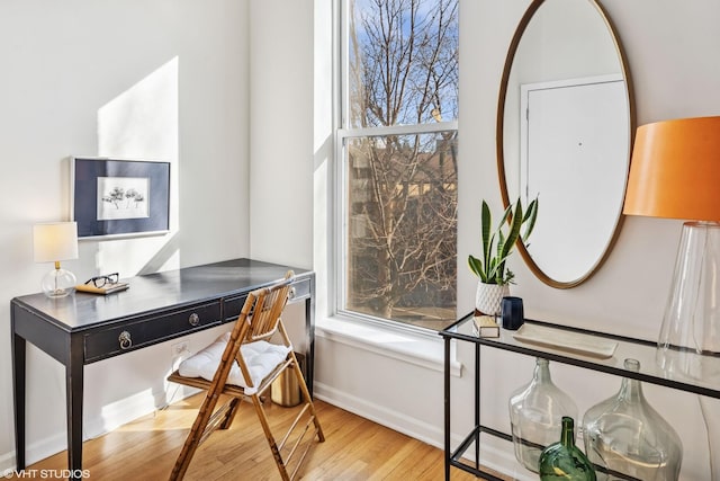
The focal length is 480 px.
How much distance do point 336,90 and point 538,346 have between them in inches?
72.7

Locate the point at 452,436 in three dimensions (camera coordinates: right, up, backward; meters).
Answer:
(0.44, -0.92, -2.26)

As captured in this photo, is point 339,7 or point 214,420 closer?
point 214,420

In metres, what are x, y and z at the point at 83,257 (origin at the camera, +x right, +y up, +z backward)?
(-1.32, -0.08, -2.30)

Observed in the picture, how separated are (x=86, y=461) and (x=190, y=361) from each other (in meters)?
0.73

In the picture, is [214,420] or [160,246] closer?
[214,420]

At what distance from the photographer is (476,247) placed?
6.91 ft

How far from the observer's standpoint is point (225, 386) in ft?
6.36

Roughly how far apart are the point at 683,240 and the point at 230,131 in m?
2.40

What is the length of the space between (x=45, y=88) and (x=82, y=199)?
0.50 meters

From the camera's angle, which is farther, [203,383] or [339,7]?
[339,7]

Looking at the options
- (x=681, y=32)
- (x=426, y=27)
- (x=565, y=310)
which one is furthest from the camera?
(x=426, y=27)

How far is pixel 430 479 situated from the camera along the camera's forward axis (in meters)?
2.06

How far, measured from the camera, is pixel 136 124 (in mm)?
2469

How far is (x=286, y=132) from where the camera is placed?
283 cm

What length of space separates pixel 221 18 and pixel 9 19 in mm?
1118

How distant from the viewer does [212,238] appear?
287 centimetres

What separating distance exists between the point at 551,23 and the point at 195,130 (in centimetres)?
191

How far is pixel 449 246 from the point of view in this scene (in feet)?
7.93

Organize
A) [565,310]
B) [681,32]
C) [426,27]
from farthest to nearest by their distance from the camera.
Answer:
[426,27]
[565,310]
[681,32]

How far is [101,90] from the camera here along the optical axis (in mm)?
2305

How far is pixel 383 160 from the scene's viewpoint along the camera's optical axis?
2.62 m

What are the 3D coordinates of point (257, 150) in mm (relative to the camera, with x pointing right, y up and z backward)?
(-640, 560, -3004)
